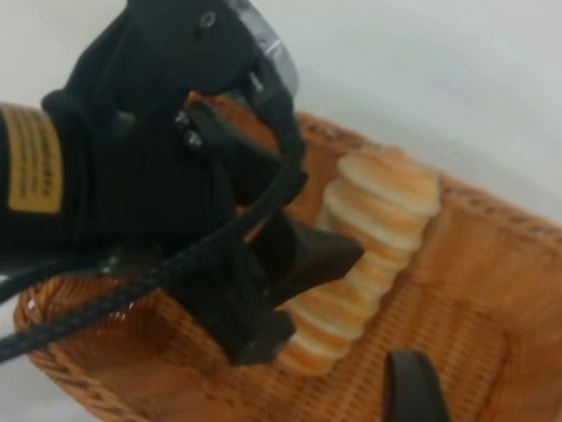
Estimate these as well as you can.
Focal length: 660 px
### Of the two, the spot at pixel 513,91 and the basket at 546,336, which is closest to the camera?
basket at 546,336

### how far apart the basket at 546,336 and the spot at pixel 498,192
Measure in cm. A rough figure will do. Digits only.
11

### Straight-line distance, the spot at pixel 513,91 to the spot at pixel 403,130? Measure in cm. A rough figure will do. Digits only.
8

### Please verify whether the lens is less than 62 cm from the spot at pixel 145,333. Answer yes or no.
yes

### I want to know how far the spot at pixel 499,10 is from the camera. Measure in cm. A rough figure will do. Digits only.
50

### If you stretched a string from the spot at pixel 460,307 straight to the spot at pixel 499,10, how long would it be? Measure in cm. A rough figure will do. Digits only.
23

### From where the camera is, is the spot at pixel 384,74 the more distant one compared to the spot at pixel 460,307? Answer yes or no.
yes

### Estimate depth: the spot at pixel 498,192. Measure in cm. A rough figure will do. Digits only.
45

